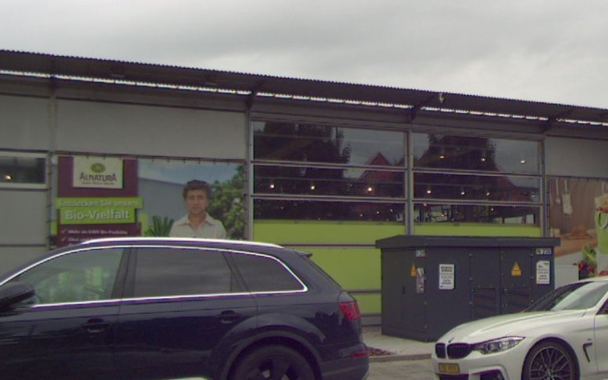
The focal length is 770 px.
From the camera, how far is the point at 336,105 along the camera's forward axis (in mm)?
17330

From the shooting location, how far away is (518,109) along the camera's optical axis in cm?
1857

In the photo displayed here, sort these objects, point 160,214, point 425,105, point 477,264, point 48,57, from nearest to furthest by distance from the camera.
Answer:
1. point 477,264
2. point 48,57
3. point 160,214
4. point 425,105

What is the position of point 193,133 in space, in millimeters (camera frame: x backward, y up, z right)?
(-16370, 1095, -2204)

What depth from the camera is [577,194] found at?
749 inches

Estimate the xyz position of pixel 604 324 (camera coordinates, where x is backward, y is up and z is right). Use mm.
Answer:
(-8115, -1434, 3328)

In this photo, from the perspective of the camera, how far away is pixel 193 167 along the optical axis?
637 inches

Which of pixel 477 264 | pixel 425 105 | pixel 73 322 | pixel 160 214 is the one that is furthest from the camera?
pixel 425 105

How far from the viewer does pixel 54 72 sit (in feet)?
50.6

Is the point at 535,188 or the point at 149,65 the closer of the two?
the point at 149,65

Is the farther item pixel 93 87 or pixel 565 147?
pixel 565 147

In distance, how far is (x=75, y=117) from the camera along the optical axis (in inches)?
619

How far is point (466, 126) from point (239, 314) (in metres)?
12.5

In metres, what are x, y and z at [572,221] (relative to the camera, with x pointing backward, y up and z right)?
(-18.94, -0.77, 6.87)

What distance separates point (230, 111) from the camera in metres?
16.6

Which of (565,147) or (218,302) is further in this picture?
(565,147)

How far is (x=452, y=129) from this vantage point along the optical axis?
1816 cm

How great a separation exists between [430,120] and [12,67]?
28.5 ft

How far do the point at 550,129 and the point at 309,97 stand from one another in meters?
6.59

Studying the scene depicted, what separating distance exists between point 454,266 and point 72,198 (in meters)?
7.39

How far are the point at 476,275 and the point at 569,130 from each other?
700cm

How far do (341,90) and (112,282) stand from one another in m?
10.8

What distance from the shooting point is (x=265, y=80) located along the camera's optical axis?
649 inches
